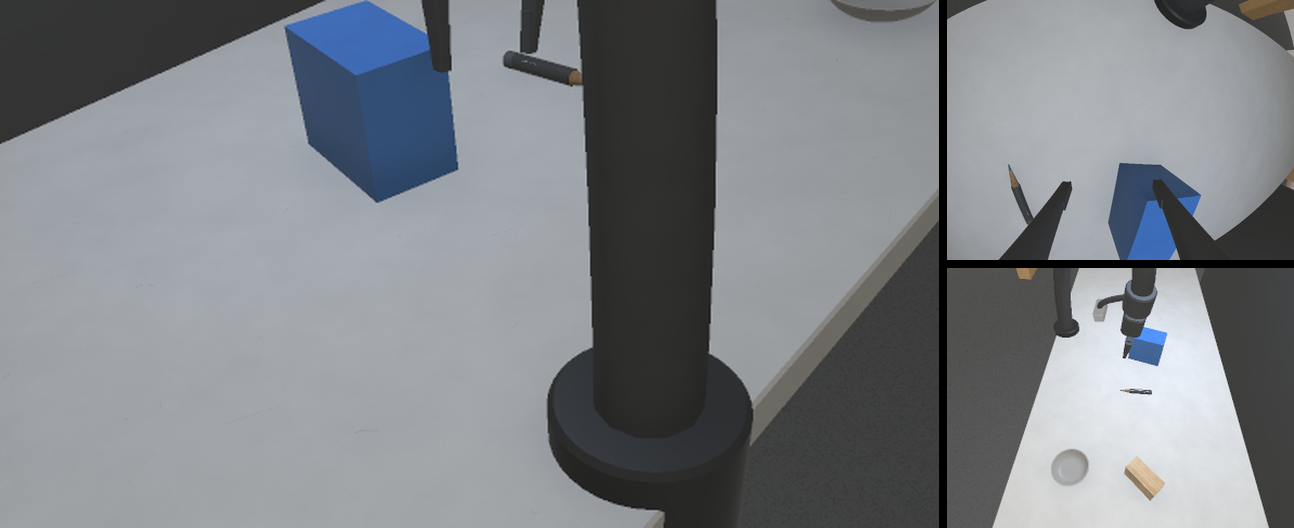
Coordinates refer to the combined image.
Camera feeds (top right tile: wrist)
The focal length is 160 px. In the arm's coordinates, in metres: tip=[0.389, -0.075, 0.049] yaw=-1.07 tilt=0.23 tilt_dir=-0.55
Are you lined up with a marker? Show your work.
Marker: pixel (1020, 198)
Where the gripper would land: (1100, 157)
Gap right in the picture: about -0.109 m
Gap up in the picture: about -0.047 m
Picture right, in the arm's axes = (cos(yaw), sin(yaw)) = (cos(-1.07), sin(-1.07)) = (0.480, -0.877)
Picture up, in the arm's axes = (-sin(yaw), cos(yaw)) = (0.877, 0.480)
Move = gap right * picture right + gap up * picture up = -0.109 * (0.480, -0.877) + (-0.047) * (0.877, 0.480) = (-0.094, 0.073) m
Goal = tip + move = (0.389, -0.075) + (-0.094, 0.073) = (0.295, -0.002) m
Length of the move = sqrt((-0.094)^2 + 0.073^2) = 0.119 m
Lined up (within 0.02 m)? 0.119 >= 0.02, so no
